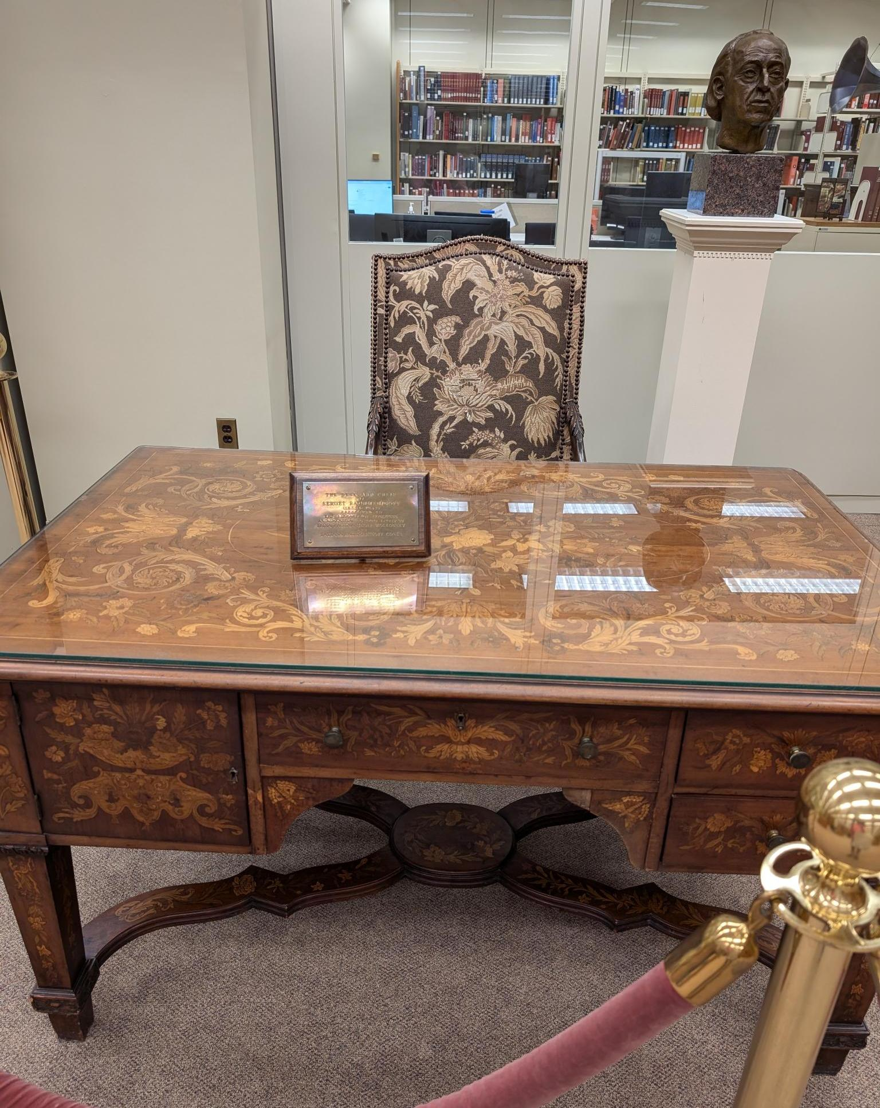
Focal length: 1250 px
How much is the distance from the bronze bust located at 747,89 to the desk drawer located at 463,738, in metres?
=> About 2.01 m.
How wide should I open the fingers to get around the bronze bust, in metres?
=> About 0.19 m.
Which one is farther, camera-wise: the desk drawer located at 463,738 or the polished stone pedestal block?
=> The polished stone pedestal block.
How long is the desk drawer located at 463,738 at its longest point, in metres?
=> About 0.71 m.
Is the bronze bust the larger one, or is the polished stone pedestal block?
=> The bronze bust.
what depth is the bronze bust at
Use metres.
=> About 3.24 m.
